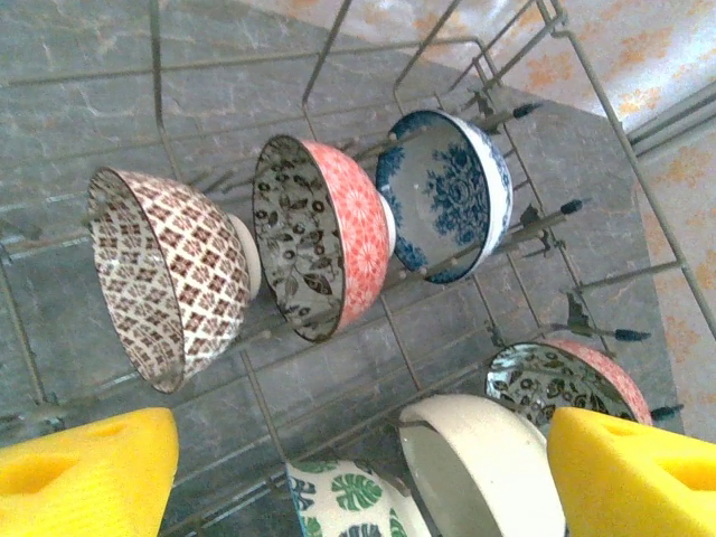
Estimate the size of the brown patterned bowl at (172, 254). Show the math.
Physical size ≈ 9.3 cm
Opposite edges: (147, 175), (210, 363)
Size in pixels = √((210 − 147)² + (363 − 175)²) = 198 px
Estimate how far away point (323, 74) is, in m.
0.41
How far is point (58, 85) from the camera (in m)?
0.32
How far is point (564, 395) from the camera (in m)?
0.34
